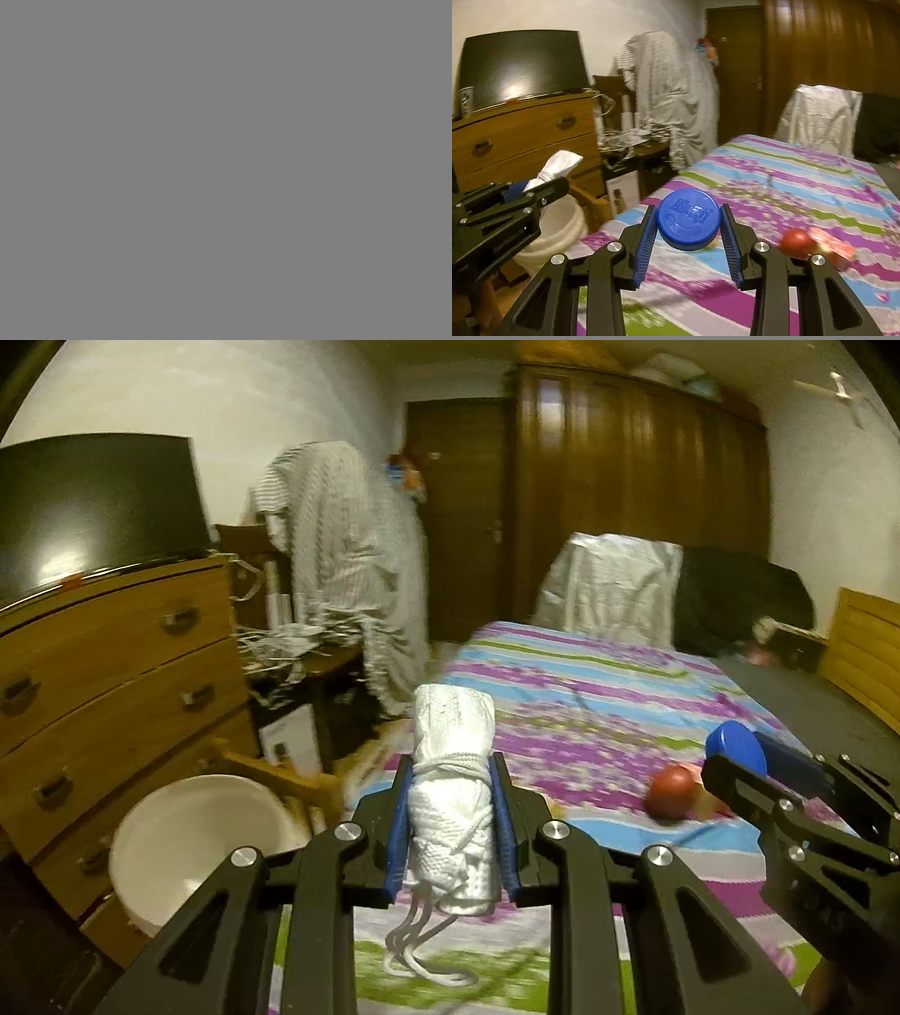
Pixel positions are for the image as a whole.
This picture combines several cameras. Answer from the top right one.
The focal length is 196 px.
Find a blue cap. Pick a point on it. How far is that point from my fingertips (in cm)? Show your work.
Where the fingertips would meet: at (690, 214), depth: about 12.9 cm
Blue cap: at (688, 219), depth: about 10.6 cm
Ahead = object depth - fingertip depth = 10.6 - 12.9 = -2.3 cm
Right of the fingertips: about -0.1 cm
Down from the fingertips: about -0.4 cm
Total distance = sqrt(ahead^2 + right^2 + down^2) = sqrt((-2.3)^2 + (-0.1)^2 + (-0.4)^2) = 2.3 cm
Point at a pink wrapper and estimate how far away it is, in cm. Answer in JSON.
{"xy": [834, 248], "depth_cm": 30.0}
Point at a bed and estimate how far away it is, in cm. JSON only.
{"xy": [800, 172], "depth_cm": 74.1}
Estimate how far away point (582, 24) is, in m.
1.01
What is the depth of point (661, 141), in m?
1.38
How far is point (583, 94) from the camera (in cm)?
82.6
